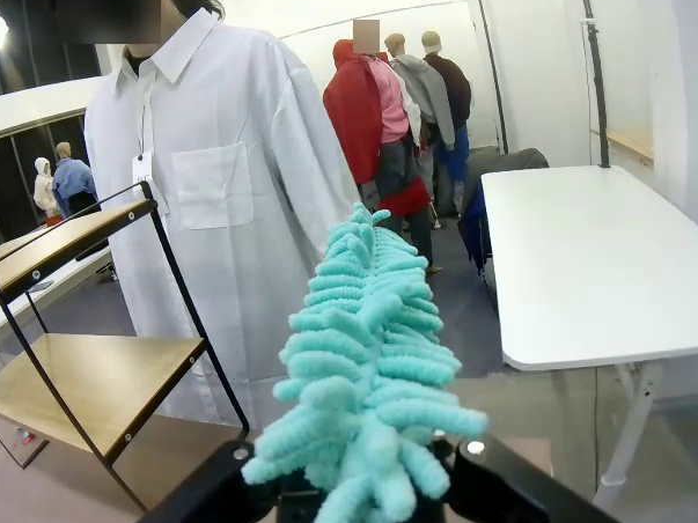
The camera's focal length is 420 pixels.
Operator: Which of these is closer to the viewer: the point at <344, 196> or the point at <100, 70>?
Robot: the point at <344, 196>
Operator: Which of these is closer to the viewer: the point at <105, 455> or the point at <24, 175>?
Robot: the point at <105, 455>
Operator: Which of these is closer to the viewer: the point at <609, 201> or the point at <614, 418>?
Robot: the point at <609, 201>
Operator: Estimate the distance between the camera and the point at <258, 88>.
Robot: Estimated at 578 millimetres.
